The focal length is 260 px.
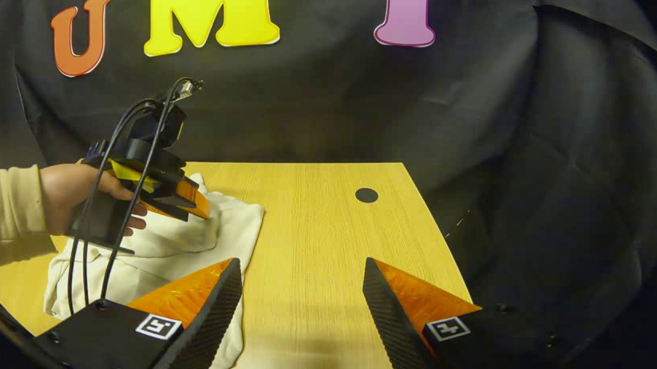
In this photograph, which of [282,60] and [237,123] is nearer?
[282,60]

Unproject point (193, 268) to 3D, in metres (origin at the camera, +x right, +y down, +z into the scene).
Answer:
(-0.237, 0.181, 0.398)

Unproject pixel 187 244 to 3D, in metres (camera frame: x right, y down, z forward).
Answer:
(-0.272, 0.141, 0.440)

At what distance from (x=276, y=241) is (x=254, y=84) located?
0.415 m

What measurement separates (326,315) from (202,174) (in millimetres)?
537

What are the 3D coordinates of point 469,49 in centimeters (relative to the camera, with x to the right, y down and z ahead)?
(37.2, -37.1, 49.5)

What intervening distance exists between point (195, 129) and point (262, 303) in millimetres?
549

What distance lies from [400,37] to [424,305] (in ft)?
1.963

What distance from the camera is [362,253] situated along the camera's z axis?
18.84 inches

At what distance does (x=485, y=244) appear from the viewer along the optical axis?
0.772 m

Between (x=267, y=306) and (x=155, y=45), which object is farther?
(x=155, y=45)

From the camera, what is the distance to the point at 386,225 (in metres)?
0.545

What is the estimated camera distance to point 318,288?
1.329 feet

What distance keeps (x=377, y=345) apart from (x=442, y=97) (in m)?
0.641

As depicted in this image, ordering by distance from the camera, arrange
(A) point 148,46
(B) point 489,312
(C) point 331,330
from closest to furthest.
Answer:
(B) point 489,312 < (C) point 331,330 < (A) point 148,46

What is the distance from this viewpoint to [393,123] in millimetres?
656

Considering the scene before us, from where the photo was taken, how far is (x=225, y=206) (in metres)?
0.552

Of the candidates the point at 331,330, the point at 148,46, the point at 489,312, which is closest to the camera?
the point at 489,312

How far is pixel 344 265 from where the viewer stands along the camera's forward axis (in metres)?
0.450

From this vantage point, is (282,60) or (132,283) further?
(282,60)

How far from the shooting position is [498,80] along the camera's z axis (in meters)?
0.547

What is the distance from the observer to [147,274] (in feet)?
1.190

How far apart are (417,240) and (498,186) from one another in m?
0.454
